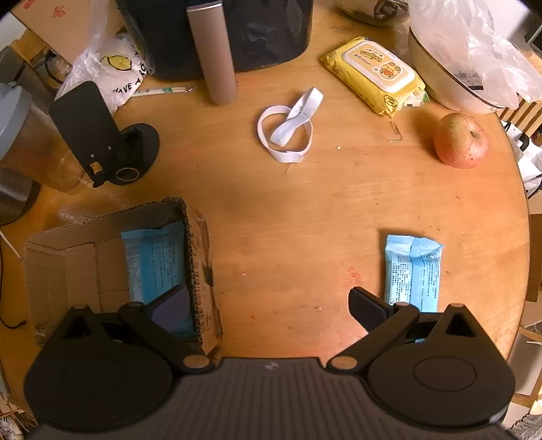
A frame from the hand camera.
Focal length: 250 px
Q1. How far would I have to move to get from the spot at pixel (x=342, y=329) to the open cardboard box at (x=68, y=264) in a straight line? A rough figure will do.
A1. roughly 14 inches

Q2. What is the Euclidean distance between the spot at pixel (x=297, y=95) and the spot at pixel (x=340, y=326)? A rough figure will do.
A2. roughly 11 inches

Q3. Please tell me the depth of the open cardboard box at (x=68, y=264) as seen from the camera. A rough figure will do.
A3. roughly 10 inches

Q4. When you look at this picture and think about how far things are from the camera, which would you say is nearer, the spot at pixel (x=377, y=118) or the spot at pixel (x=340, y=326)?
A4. the spot at pixel (x=340, y=326)

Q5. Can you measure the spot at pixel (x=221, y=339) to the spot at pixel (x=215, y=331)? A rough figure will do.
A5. roughly 1 inch

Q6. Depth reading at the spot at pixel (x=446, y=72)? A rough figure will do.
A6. roughly 8 inches

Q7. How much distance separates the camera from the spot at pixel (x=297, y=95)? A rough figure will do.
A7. roughly 12 inches

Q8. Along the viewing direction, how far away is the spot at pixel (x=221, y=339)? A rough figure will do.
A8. roughly 9 inches

